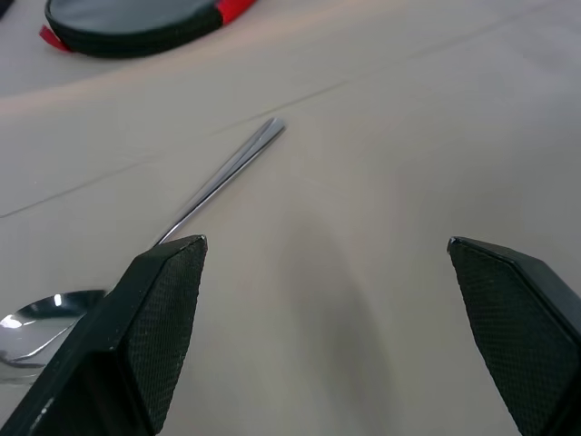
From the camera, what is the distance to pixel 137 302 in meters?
0.063

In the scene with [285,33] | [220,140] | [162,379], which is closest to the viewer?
[162,379]

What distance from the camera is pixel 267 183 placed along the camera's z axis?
0.574 ft

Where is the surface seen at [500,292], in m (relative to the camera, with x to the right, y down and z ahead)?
(0.044, 0.015, 0.076)

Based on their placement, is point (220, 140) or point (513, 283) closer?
point (513, 283)

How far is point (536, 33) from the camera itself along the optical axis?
0.710 feet

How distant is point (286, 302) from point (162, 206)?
0.264 feet

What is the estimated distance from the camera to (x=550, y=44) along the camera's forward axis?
209mm

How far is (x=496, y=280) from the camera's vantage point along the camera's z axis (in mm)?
78

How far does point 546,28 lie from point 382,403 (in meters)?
0.240

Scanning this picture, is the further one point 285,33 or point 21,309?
point 285,33

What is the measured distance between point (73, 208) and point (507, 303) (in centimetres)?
19.1

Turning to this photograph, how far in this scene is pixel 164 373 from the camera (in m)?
0.070

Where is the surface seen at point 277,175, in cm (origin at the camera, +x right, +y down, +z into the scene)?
(-0.7, -2.1, 17.7)

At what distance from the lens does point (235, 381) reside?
0.383ft

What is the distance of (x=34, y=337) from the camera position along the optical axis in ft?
0.467

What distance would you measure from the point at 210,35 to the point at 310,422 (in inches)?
10.33

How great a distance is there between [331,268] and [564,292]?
8.6cm

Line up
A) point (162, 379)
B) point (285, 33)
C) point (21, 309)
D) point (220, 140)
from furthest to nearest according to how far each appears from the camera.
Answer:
point (285, 33)
point (220, 140)
point (21, 309)
point (162, 379)

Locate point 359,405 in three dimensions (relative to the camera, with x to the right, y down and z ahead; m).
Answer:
(0.022, 0.059, 0.113)

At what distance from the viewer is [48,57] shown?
0.280 m

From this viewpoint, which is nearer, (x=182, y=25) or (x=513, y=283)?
(x=513, y=283)

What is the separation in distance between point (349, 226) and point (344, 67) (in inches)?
4.62
